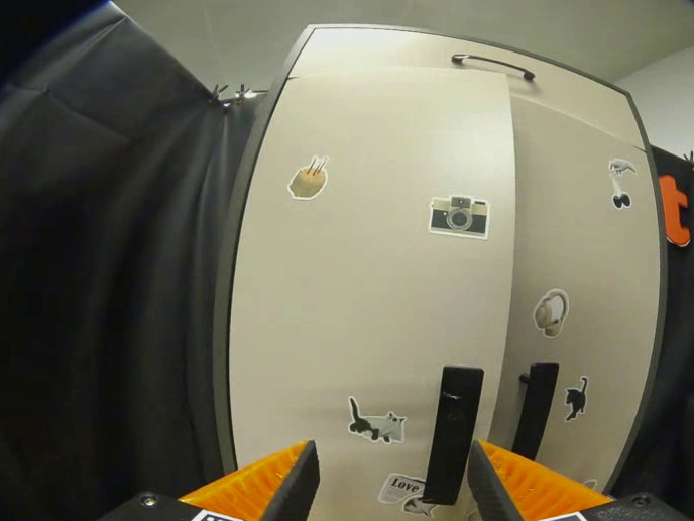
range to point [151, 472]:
54.7 cm
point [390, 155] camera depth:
24.0 cm
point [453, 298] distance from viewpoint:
20.7 cm
